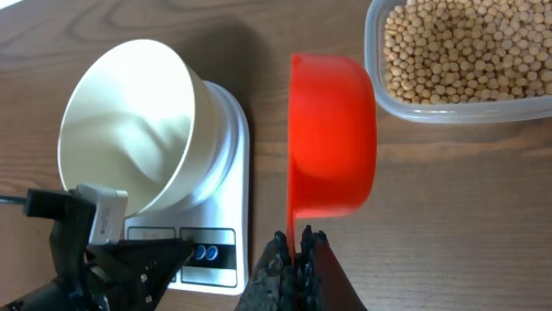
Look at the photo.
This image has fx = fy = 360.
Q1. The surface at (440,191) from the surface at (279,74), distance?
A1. 19.6 centimetres

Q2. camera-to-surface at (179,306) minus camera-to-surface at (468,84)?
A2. 13.9 centimetres

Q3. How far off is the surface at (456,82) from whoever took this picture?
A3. 24.9 centimetres

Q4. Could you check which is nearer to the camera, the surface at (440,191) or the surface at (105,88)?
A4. the surface at (440,191)

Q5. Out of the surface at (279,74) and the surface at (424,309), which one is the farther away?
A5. the surface at (279,74)

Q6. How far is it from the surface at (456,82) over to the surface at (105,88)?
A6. 32.9 centimetres

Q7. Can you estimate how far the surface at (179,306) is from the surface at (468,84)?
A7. 34.5 centimetres

